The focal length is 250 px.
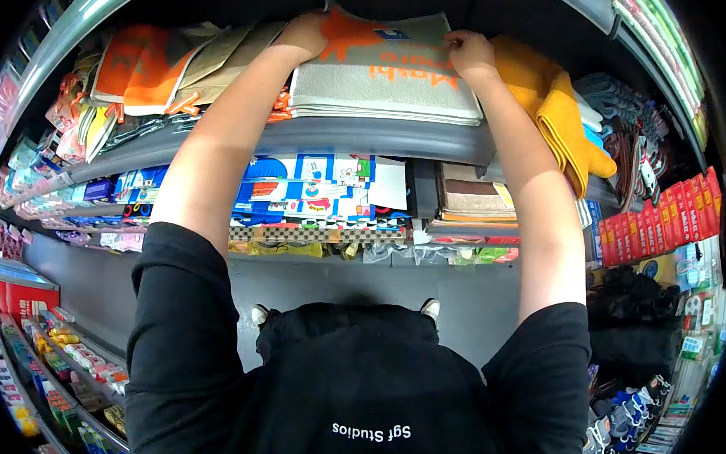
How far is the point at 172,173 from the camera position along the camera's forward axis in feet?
0.55

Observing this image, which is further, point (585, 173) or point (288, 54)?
point (585, 173)

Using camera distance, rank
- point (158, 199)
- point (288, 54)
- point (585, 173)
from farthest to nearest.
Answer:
point (585, 173), point (288, 54), point (158, 199)

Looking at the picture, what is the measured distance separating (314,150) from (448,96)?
0.781 ft

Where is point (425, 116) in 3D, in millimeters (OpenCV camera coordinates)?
(82, -142, 299)

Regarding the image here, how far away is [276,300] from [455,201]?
3.670ft

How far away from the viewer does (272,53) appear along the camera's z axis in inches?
8.64

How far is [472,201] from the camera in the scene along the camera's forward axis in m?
0.60

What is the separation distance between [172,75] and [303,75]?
0.21 m

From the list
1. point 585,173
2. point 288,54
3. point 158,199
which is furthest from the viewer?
point 585,173

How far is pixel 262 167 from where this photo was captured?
415 mm

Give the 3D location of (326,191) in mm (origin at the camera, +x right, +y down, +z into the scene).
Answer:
(-76, -75, 521)

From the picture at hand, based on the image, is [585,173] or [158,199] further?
[585,173]

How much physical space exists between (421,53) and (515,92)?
0.17 meters

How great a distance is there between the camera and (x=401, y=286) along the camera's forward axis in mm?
1299

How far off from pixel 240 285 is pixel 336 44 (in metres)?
1.25

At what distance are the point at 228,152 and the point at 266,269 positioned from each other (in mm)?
1159

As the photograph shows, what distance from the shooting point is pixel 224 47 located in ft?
0.89

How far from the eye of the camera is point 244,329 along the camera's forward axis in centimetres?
125.6

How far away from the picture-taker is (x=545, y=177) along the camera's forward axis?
0.699ft

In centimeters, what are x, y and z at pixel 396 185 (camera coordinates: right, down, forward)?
(7.1, -8.8, 53.4)

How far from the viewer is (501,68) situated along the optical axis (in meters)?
0.33
